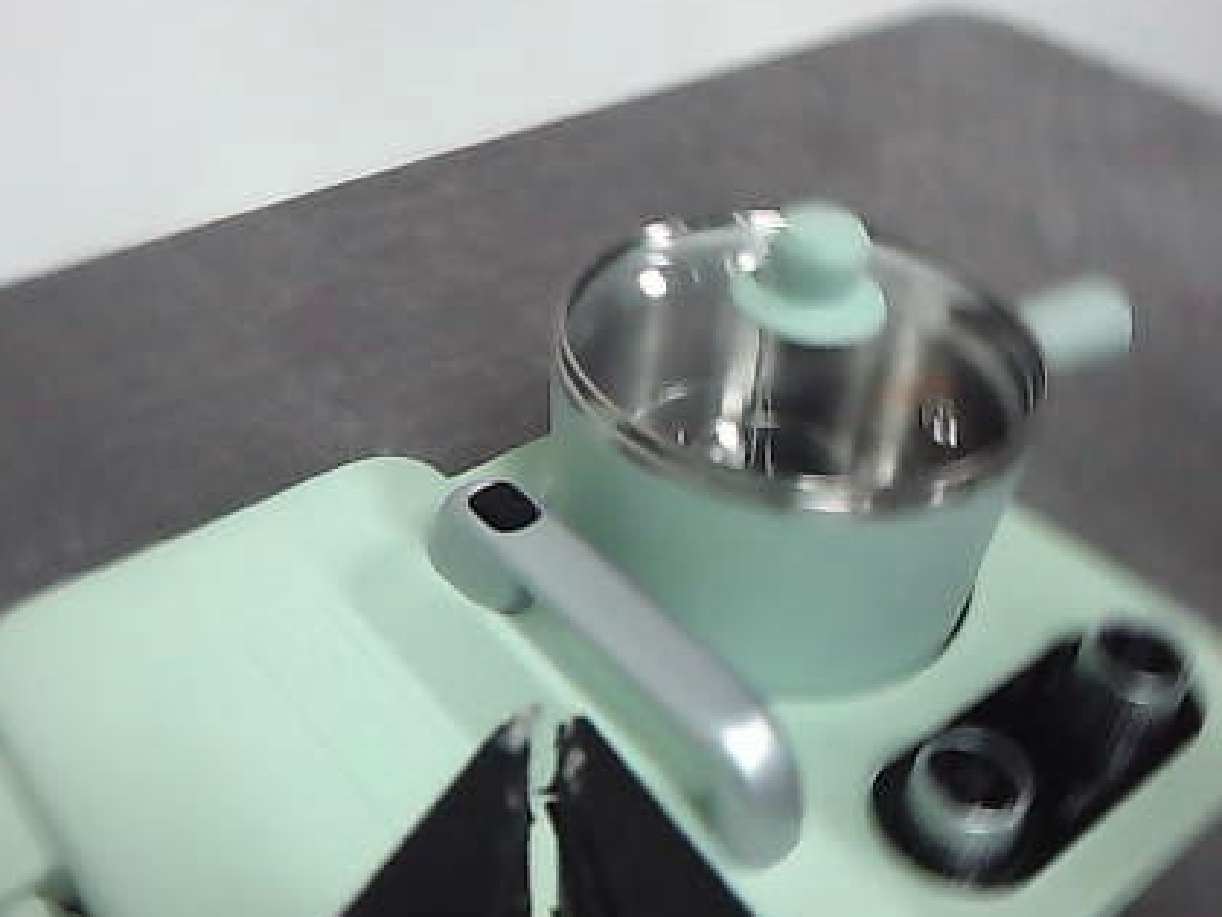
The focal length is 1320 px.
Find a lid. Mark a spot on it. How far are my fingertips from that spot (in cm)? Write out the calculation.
Where the fingertips would meet: pixel (556, 763), depth ≈ 12.3 cm
Lid: pixel (909, 359), depth ≈ 47.4 cm
Ahead = object depth - fingertip depth = 47.4 - 12.3 = 35.1 cm
Right of the fingertips ≈ 12.9 cm
Down from the fingertips ≈ -6.1 cm
Distance = √(ahead² + right² + down²) = √(35.1² + 12.9² + (-6.1)²) = 37.9 cm
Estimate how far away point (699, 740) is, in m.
0.332
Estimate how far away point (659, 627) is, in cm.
35.3
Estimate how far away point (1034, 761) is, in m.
0.401
